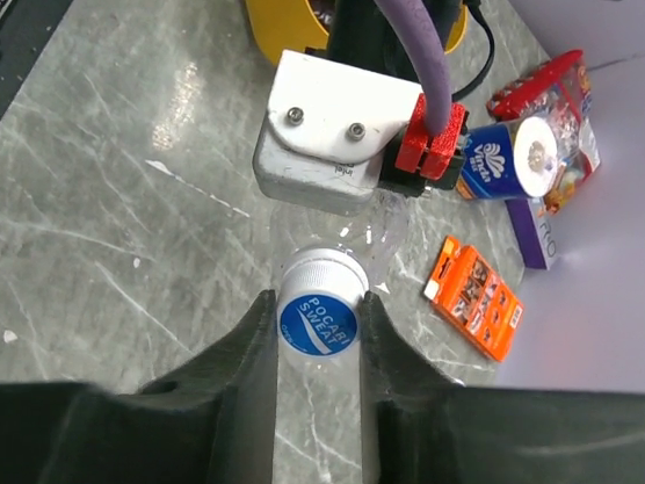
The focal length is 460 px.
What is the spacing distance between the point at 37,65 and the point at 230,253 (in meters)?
0.219

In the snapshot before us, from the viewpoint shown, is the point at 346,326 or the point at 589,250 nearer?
the point at 346,326

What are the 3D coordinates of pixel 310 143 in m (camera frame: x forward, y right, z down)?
(0.145, -0.004, -0.031)

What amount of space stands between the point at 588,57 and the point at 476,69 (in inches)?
11.50

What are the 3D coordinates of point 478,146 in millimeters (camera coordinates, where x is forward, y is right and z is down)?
(597, 206, -126)

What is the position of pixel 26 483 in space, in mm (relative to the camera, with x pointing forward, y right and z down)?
(33, -21, 17)

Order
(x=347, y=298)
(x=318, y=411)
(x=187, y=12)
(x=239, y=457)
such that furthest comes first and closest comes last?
(x=318, y=411), (x=187, y=12), (x=347, y=298), (x=239, y=457)

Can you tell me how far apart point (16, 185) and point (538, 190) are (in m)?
0.563

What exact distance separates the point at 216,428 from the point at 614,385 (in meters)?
0.702

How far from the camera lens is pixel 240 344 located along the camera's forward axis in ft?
0.321

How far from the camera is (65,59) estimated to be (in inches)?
14.53

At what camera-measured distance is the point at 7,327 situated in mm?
352

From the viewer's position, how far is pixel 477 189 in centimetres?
62.0

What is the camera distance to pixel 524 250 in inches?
29.05

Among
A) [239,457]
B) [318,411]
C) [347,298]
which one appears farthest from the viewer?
[318,411]

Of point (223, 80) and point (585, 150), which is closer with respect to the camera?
point (223, 80)

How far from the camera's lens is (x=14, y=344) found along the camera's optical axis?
13.96 inches

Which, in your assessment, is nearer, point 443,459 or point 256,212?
point 443,459

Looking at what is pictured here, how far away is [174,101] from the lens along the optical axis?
419 millimetres

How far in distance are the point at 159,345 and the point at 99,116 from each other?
0.671 ft

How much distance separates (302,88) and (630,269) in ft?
2.258

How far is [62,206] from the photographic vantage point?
1.216ft

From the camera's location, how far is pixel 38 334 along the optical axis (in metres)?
0.363
